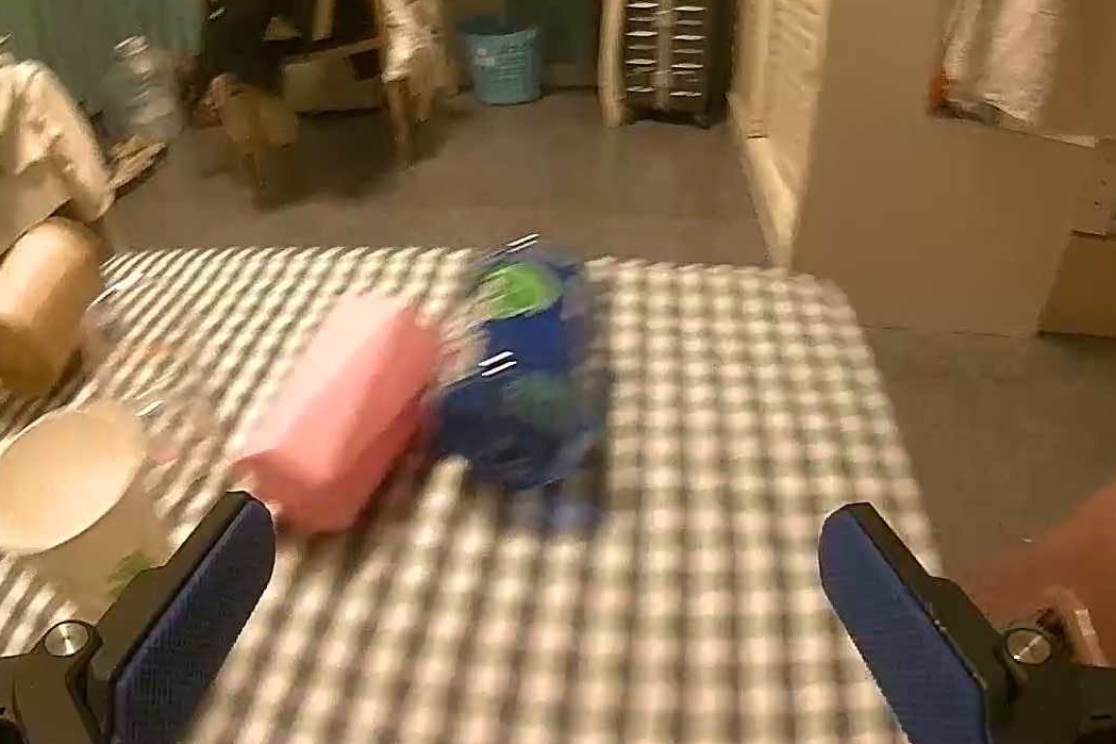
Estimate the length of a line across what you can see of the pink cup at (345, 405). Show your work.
Physical size ≈ 6.2 cm
Edge pixels: (290, 367), (410, 451)
Size in pixels = √((410 - 290)² + (451 - 367)²) = 146 px
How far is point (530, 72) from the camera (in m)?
2.286
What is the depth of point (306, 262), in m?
0.430
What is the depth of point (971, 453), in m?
0.908
